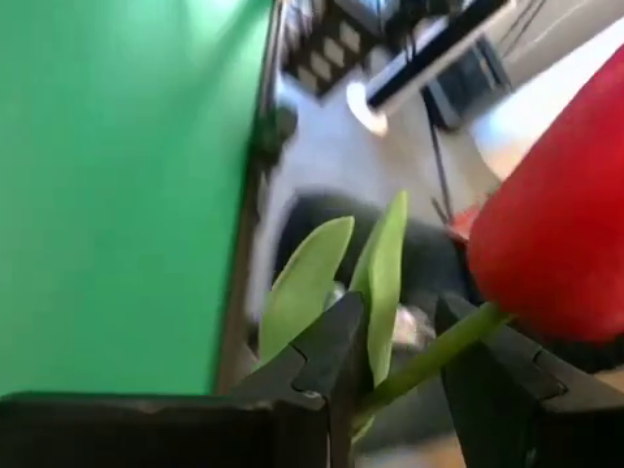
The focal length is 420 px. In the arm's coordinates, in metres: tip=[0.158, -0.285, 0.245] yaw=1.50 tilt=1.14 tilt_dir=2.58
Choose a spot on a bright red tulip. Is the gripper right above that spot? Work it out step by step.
Bright red tulip: pixel (605, 195)
Where the gripper would land: (73, 430)
Offset right in the picture ≈ -0.016 m, ignoring height (the point only appears right of the landing spot because of the viewpoint)
Offset up in the picture ≈ -0.003 m
Picture right, in the arm's axes = (cos(yaw), sin(yaw)) = (cos(1.50), sin(1.50)) = (0.071, 0.997)
Picture up, in the arm's axes = (-sin(yaw), cos(yaw)) = (-0.997, 0.071)
Move = offset right × picture right + offset up × picture up = -0.016 × (0.071, 0.997) + (-0.003) × (-0.997, 0.071) = (0.002, -0.016) m
Goal = tip + move = (0.158, -0.285) + (0.002, -0.016) = (0.160, -0.301) m
Length of the move = √(0.002² + (-0.016)²) = 0.016 m
Lined up (within 0.02 m)? 0.016 < 0.02, so yes
